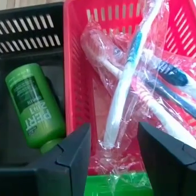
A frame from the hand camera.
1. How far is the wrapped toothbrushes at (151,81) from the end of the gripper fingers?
4.7 cm
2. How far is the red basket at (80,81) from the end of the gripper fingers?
6.6 cm
